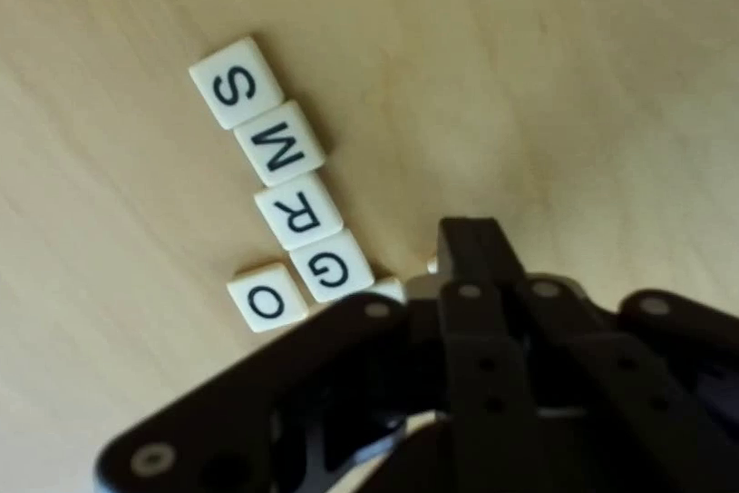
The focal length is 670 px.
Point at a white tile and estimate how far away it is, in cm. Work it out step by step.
Pixel: (234, 77)
Endpoints: (218, 50), (254, 117)
Apparent size = sqrt((254 - 218)**2 + (117 - 50)**2) = 76 px
Real size ~ 1.8 cm
Depth = focal length * real size / apparent size = 670 * 1.8 / 76 = 15.9 cm
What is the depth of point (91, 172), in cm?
19.1
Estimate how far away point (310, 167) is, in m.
0.172
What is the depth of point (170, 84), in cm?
17.4
